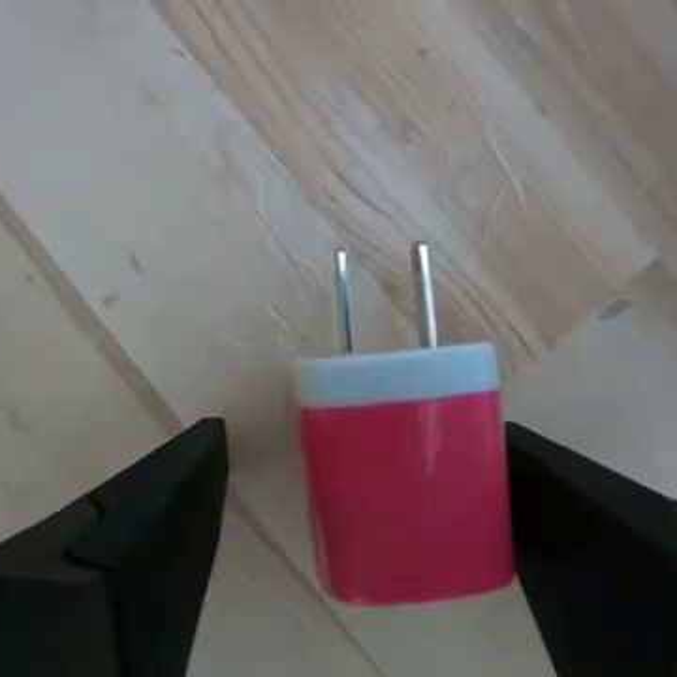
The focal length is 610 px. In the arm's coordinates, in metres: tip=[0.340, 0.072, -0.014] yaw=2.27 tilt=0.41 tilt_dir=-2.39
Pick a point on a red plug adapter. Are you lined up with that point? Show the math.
Red plug adapter: at (403, 440)
Spot straight below the gripper: (359, 446)
Error right in the image ≈ 0.004 m
Error up in the image ≈ 0.005 m
Image right, in the arm's axes = (cos(yaw), sin(yaw)) = (cos(2.27), sin(2.27)) = (-0.644, 0.765)
Image up, in the arm's axes = (-sin(yaw), cos(yaw)) = (-0.765, -0.644)
Move = error right × image right + error up × image up = 0.004 × (-0.644, 0.765) + 0.005 × (-0.765, -0.644) = (-0.006, 0.000) m
Target = tip + move = (0.340, 0.072) + (-0.006, 0.000) = (0.334, 0.072) m
Length of the move = √((-0.006)² + 0.000²) = 0.006 m
Lined up (within 0.02 m)? 0.006 < 0.02, so yes
